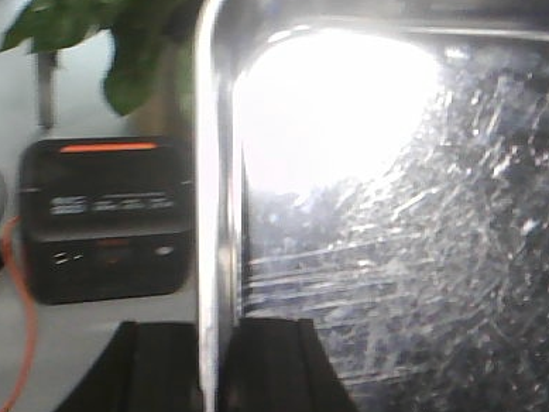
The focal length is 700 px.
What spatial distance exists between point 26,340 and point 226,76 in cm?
115.6

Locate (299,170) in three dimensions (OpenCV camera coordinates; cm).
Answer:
(0.7, -1.0, 18.9)

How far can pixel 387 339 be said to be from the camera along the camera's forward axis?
18.5cm

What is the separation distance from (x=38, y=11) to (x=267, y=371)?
896 millimetres

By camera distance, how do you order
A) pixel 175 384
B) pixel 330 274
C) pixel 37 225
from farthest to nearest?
pixel 37 225, pixel 330 274, pixel 175 384

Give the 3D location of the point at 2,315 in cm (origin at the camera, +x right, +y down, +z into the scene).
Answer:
(-49.5, 20.0, 124.2)

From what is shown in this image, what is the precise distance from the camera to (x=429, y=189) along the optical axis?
199 millimetres

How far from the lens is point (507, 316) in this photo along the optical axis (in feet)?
0.65

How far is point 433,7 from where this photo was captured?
20.5 cm

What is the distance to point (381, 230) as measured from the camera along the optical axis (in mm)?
191

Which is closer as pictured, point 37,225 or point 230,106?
point 230,106

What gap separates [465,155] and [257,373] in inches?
5.00

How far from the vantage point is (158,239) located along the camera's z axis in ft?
3.93

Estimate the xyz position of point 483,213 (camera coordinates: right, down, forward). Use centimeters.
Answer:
(5.7, 0.2, 20.1)

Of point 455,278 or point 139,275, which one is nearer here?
point 455,278

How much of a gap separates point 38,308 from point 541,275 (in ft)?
3.90

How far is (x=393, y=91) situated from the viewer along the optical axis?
203 mm

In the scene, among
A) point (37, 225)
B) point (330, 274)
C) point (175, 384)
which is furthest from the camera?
point (37, 225)

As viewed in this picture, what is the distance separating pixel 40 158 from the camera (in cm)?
122.9

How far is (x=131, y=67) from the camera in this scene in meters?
0.96

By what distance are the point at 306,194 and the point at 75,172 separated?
1.08 meters

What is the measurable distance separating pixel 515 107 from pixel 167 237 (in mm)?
1022

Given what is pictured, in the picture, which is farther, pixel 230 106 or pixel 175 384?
pixel 230 106
